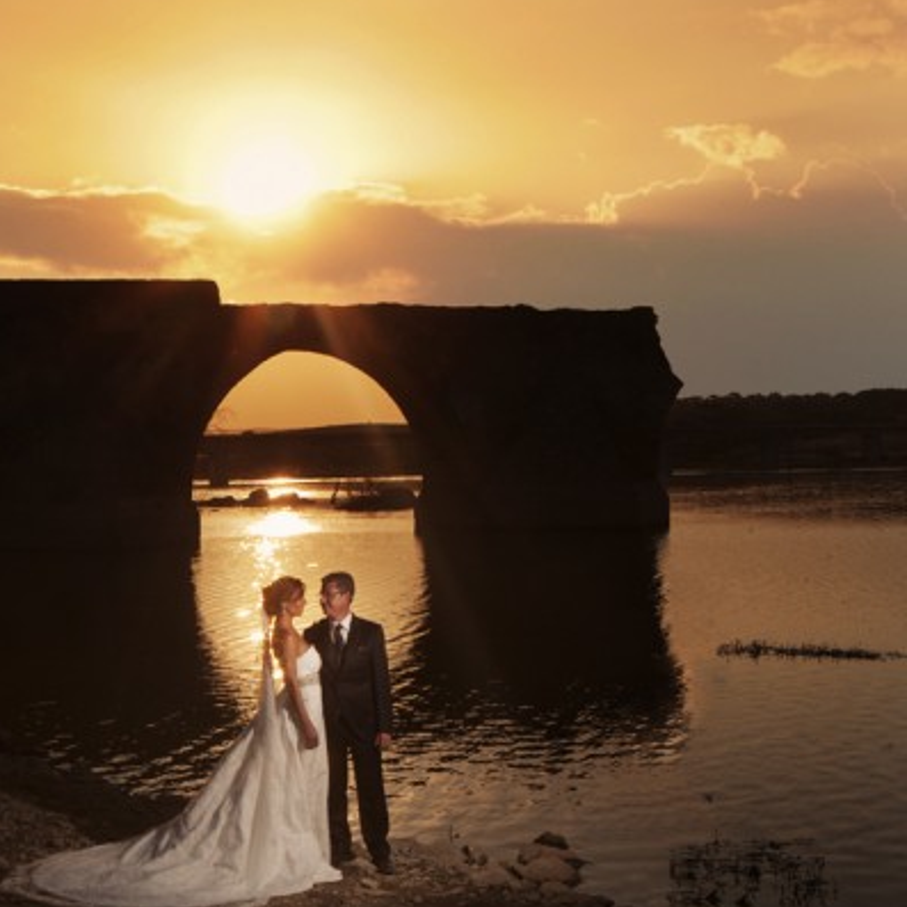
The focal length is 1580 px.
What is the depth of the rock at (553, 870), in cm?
1065.6
